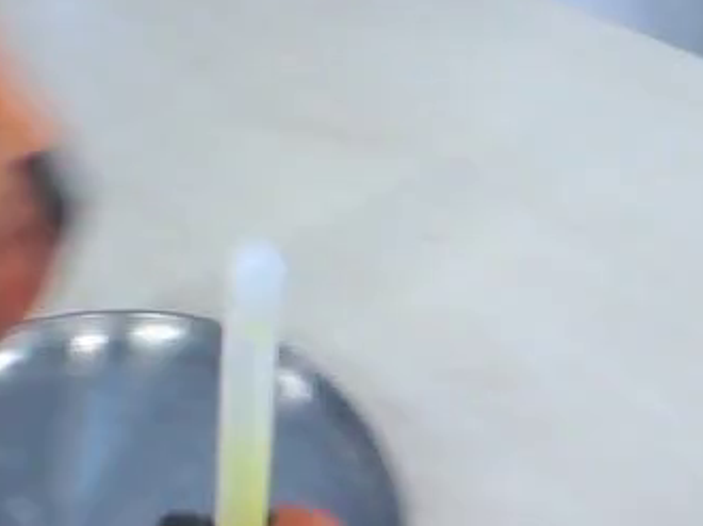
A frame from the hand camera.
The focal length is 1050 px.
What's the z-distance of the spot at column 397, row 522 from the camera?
It's 38.2 centimeters away.
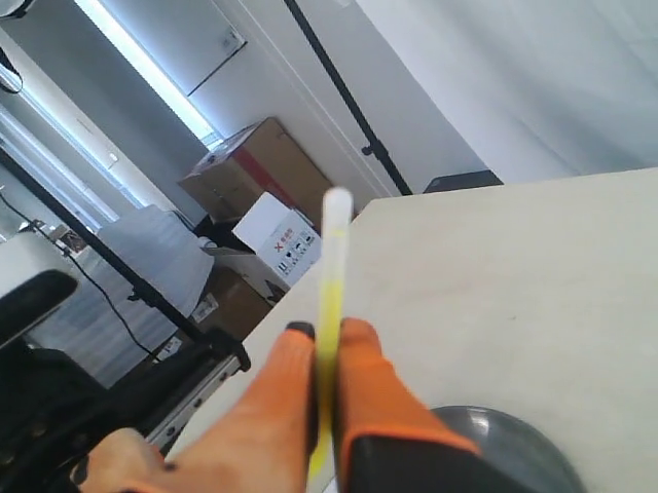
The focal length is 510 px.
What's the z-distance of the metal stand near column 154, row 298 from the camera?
It's 139.9 centimeters away.
